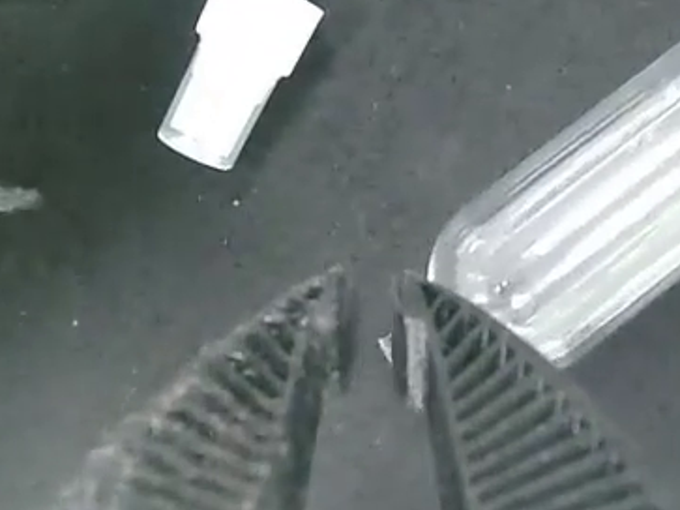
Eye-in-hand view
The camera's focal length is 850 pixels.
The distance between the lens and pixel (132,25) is 189 mm.
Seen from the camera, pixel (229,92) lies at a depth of 178 mm.
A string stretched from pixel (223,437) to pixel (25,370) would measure 115 mm.
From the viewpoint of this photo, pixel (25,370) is 200 mm away.
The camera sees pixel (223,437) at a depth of 99 mm.
